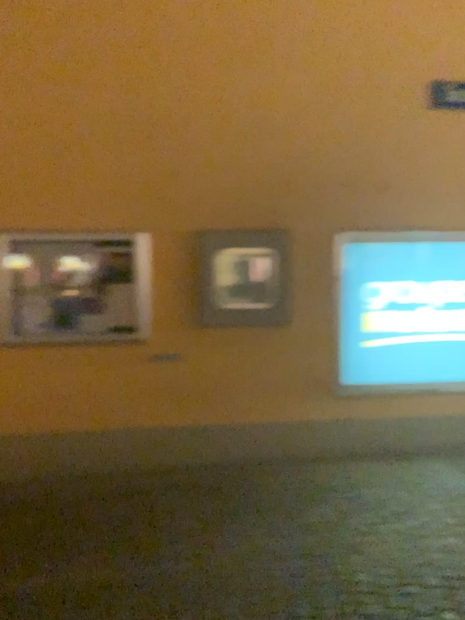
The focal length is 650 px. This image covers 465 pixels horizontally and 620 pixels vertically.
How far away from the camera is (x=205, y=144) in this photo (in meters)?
4.78

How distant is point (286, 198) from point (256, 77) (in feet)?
2.94

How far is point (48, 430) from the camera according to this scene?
15.6 feet

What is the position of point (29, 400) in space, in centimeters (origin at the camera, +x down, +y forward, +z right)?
(66, 470, -147)

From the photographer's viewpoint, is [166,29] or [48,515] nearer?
[48,515]

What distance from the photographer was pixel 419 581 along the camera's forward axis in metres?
3.12

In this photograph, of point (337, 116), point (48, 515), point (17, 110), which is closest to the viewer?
point (48, 515)

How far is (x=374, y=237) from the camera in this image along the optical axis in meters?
5.02

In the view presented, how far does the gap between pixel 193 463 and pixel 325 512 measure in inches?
48.3

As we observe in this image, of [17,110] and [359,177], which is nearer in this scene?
[17,110]

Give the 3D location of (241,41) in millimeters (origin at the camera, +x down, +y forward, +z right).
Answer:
(-1937, 4765, 63)

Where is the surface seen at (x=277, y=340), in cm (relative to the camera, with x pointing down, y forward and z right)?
(23, 497, 34)

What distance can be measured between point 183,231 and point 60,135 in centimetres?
110

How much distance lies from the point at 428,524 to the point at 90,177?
3196 millimetres

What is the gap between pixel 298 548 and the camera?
3.51m

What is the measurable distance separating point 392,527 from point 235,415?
159 cm

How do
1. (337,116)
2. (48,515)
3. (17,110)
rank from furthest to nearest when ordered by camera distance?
(337,116)
(17,110)
(48,515)

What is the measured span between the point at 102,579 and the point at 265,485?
1.52 metres

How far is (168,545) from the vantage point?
360 centimetres

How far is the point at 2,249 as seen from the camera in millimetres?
4580

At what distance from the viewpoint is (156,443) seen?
4890mm

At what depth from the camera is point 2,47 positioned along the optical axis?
4.50 m

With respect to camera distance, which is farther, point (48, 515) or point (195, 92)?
point (195, 92)
